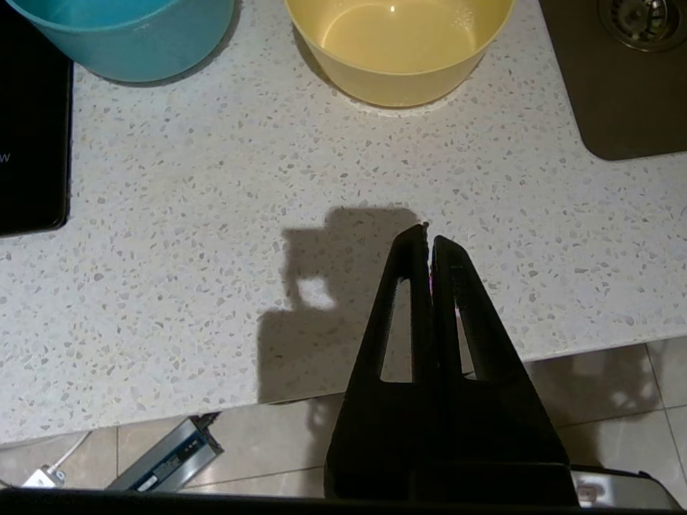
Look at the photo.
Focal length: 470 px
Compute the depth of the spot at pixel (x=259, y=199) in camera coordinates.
approx. 26.2cm
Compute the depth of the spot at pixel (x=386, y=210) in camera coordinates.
approx. 25.6cm
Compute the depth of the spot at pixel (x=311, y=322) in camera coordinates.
approx. 24.3cm
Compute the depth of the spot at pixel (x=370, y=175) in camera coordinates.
approx. 26.1cm
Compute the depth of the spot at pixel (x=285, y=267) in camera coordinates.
approx. 25.1cm
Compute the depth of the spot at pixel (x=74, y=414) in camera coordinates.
approx. 23.7cm
